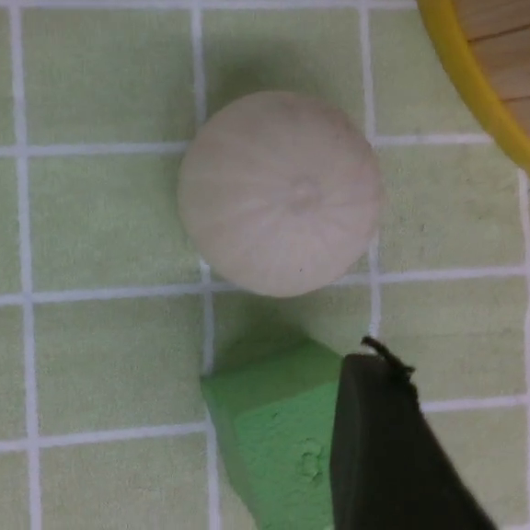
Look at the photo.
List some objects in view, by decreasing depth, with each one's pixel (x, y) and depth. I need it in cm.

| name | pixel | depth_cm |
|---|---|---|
| green block | [272, 417] | 19.4 |
| white round object | [280, 193] | 19.4 |

